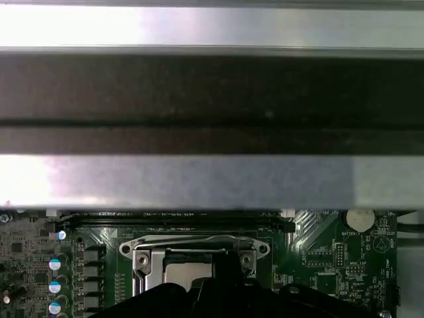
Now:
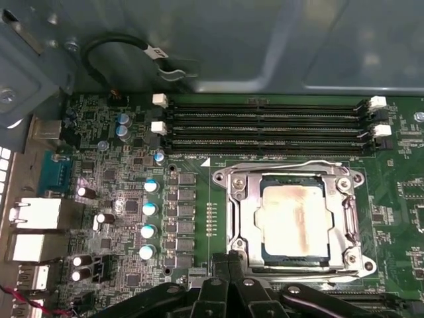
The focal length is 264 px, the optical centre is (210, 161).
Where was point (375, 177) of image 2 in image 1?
[282, 246]
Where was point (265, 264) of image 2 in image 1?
out of view
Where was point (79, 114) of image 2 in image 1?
out of view
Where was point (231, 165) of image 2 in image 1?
[138, 236]
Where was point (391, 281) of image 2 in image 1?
out of view
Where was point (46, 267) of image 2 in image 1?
out of view
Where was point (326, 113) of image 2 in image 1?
hidden
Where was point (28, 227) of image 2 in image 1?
out of view
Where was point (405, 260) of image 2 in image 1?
out of view
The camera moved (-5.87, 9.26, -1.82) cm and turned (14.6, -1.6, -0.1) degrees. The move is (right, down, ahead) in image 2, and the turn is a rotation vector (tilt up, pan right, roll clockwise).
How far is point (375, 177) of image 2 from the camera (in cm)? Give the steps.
Match in image 1: (282, 246)
Lens distortion: small
With the camera's turn undone = (282, 246) rotated by (-14.6, 1.6, 0.1) degrees = (300, 330)
Disparity in y = 330 - 177 = 153 px
Pixels from centre = 330 - 161 = 169 px
Depth = (focal length * move down - pixels from centre * move ahead) / disparity = (264 * 9.26 - 169 * (-1.82)) / 153 = (2444.64 - (-307.58)) / 153 = 2752.22 / 153 = 18.0 cm
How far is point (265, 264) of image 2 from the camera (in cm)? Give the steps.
Match in image 1: out of view, so can't triangulate
Estimated depth ~ 16.1 cm
